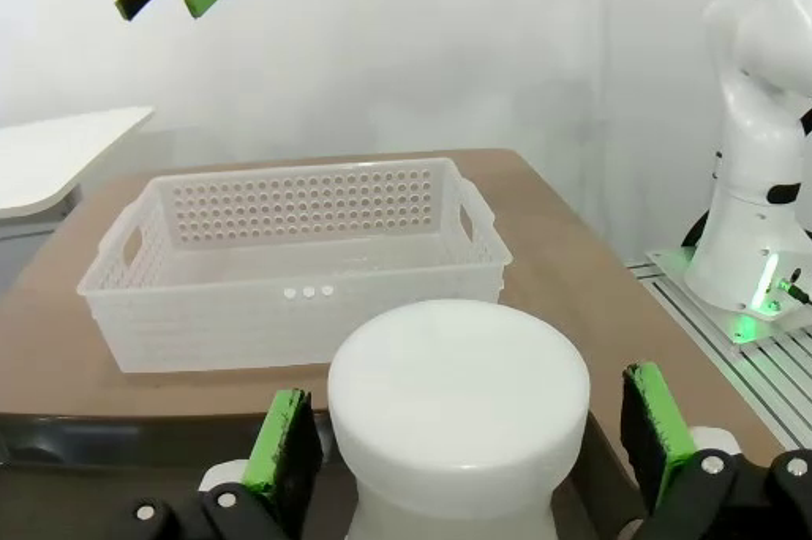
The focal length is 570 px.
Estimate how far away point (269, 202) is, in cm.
51.7
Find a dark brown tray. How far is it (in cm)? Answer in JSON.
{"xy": [35, 483], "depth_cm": 25.0}
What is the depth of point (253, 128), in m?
1.243
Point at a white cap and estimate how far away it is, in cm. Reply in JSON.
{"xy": [460, 397], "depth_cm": 11.3}
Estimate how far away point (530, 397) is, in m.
0.111
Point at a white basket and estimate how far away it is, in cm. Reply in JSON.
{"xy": [231, 307], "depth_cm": 33.4}
